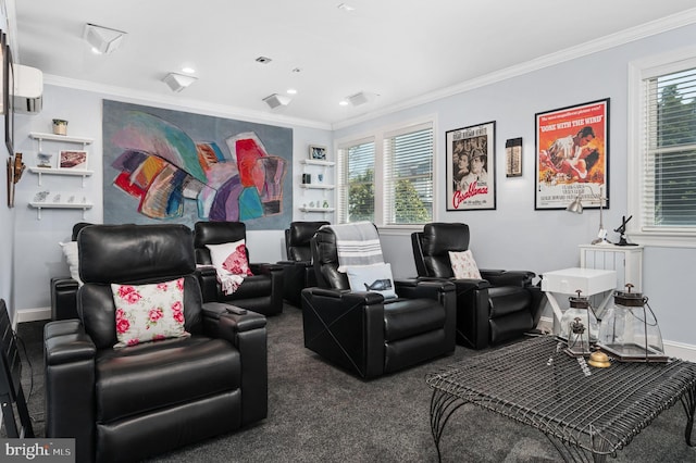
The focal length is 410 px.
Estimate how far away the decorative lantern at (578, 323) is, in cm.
199.2
